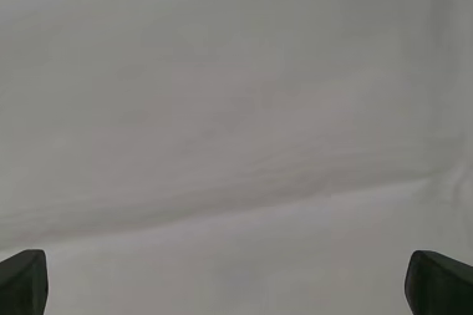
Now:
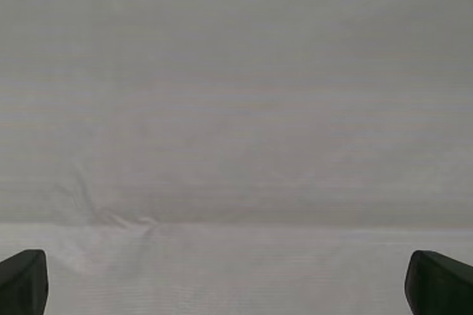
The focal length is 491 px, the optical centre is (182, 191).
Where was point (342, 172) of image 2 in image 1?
[130, 177]
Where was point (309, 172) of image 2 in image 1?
[98, 183]
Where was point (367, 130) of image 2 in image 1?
[149, 131]
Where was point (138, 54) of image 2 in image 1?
out of view
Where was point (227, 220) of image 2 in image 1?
[27, 244]
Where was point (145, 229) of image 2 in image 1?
out of view
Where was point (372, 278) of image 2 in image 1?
[173, 273]
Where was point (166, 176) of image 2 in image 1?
out of view
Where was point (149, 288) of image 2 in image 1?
out of view
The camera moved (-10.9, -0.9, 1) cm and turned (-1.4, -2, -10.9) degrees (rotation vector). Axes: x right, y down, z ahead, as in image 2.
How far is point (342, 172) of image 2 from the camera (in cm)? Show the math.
Match in image 1: (130, 177)
Lens distortion: small
Corrected for the turn = (130, 177) rotated by (1.4, 2, 10.9) degrees = (152, 157)
Shift in x = 152 − 342 = -190 px
Pixels from centre = 152 − 182 = -30 px
Depth = (focal length × move right − pixels from centre × move ahead) ÷ shift = (491 × (-10.9) − (-30) × 1) ÷ (-190) = (-5351.9 − (-30)) ÷ (-190) = -5321.9 ÷ (-190) = 28.0 cm
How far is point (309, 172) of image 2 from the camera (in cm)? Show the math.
Match in image 1: (98, 183)
Lens distortion: small
Corrected for the turn = (98, 183) rotated by (1.4, 2, 10.9) degrees = (120, 157)
Shift in x = 120 − 309 = -189 px
Pixels from centre = 120 − 182 = -62 px
Depth = (focal length × move right − pixels from centre × move ahead) ÷ shift = (491 × (-10.9) − (-62) × 1) ÷ (-189) = (-5351.9 − (-62)) ÷ (-189) = -5289.9 ÷ (-189) = 28.0 cm
